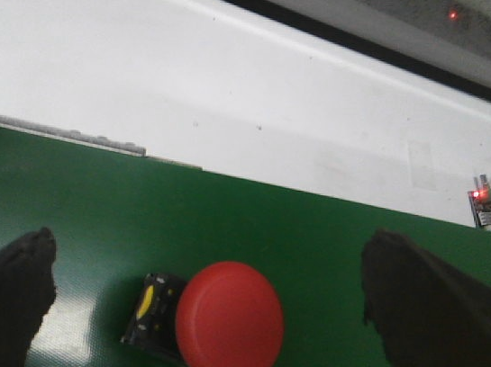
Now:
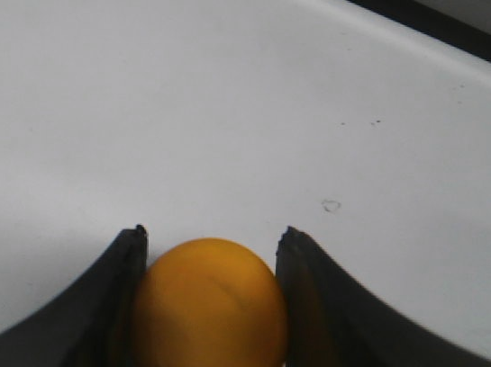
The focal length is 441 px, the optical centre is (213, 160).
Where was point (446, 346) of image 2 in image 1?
on the gripper
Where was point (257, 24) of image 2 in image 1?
out of view
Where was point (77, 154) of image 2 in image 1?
out of view
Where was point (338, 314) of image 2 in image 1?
on the gripper
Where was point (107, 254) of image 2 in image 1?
on the gripper
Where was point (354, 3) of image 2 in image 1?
out of view
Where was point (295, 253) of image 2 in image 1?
on the gripper
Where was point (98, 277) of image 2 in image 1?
on the gripper
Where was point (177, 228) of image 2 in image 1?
out of view
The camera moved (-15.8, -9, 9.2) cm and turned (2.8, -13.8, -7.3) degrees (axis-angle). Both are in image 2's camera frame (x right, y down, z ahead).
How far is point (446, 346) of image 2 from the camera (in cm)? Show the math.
Same point in image 1: it moves with the camera, so can't triangulate
Estimated depth ≈ 7.0 cm
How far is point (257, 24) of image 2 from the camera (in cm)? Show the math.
Same point in image 1: out of view, so can't triangulate
Estimated depth ≈ 22.6 cm
